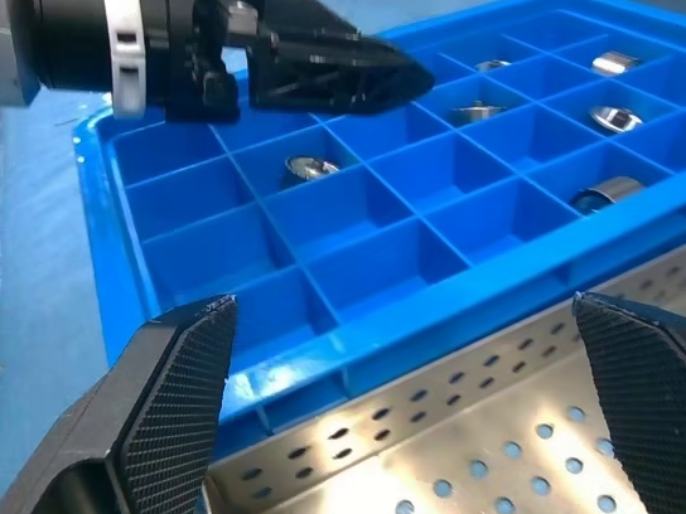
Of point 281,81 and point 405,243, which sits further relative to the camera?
point 405,243

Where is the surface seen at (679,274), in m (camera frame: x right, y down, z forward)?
(0.142, 0.007, 0.207)

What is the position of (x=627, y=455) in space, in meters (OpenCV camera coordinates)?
(0.049, 0.034, 0.084)

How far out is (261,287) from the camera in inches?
8.00

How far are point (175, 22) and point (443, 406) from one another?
16.3 cm

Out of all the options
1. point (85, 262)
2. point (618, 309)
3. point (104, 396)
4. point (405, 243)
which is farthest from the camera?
point (85, 262)

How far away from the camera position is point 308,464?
0.170 meters

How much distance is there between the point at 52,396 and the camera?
0.737ft

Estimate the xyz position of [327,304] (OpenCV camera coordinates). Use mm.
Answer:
(-6, 18, 188)

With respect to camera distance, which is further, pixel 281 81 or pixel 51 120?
pixel 51 120

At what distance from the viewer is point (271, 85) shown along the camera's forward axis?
0.170 m

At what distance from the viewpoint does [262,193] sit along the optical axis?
285 mm

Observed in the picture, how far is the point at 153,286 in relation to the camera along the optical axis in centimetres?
19.7

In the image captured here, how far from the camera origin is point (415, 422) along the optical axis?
0.185 m

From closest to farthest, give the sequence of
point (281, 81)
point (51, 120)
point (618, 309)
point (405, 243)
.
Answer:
point (618, 309), point (281, 81), point (405, 243), point (51, 120)

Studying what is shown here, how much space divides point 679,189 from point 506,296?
0.283 ft

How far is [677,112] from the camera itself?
258mm

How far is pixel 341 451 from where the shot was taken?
0.570ft

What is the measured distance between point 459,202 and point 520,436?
101mm

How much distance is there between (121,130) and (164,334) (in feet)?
0.848

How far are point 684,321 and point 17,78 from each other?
0.572ft

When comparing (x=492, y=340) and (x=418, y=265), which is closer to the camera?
(x=492, y=340)

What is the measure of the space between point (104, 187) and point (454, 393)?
0.598 feet
